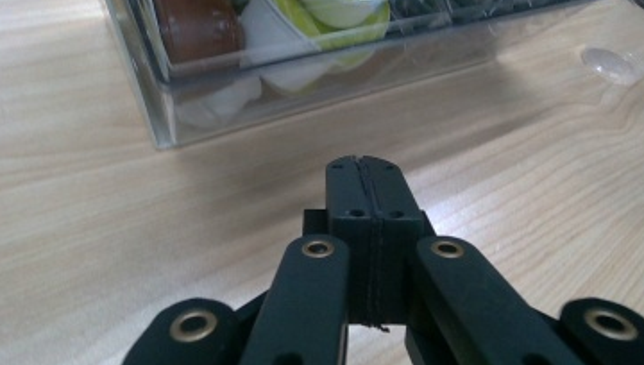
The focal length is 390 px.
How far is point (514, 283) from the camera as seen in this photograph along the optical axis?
191mm

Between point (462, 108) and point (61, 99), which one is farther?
point (462, 108)

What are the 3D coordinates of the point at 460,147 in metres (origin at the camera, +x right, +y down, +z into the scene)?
(0.087, -0.022, 0.242)

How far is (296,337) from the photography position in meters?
0.055

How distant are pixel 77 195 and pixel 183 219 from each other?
0.169ft

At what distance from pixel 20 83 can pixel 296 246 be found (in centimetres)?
23.1

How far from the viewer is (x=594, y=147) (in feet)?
0.853

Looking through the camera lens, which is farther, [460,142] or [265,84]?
[460,142]

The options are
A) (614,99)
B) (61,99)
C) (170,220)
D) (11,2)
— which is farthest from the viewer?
(614,99)

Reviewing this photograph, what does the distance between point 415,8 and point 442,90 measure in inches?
2.92

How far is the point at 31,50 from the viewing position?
24.1cm

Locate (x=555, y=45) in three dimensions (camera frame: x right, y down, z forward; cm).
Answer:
(20.1, -11.8, 33.0)

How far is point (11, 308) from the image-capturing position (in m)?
0.157

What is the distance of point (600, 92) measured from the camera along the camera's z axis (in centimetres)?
29.9

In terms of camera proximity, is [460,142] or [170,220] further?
[460,142]

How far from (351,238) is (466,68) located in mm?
248

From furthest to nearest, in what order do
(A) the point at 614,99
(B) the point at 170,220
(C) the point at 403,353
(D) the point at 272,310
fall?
1. (A) the point at 614,99
2. (B) the point at 170,220
3. (C) the point at 403,353
4. (D) the point at 272,310

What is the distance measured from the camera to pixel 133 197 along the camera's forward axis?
7.57 inches

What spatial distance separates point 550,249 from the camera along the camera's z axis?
0.207 m

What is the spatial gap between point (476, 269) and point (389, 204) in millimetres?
28

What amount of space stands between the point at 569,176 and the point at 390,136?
0.118m

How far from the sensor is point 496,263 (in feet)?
0.645

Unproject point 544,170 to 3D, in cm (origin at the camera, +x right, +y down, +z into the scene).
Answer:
(14.1, -0.7, 24.1)
